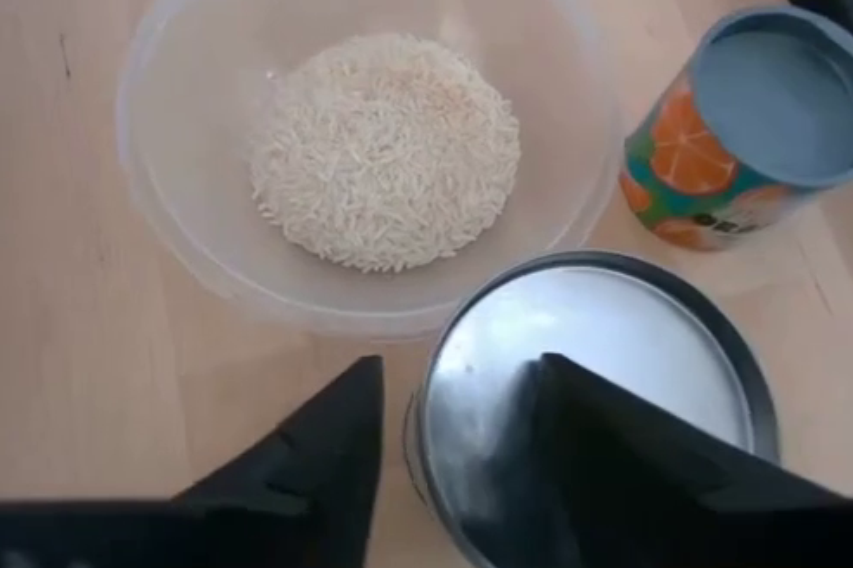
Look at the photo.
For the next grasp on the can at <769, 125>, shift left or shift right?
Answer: right
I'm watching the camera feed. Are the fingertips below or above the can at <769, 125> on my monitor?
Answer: below
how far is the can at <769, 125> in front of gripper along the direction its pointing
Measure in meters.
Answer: 0.085
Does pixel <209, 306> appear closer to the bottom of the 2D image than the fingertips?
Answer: no
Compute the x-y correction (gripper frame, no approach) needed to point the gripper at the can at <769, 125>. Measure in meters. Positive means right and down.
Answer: (0.100, -0.045)
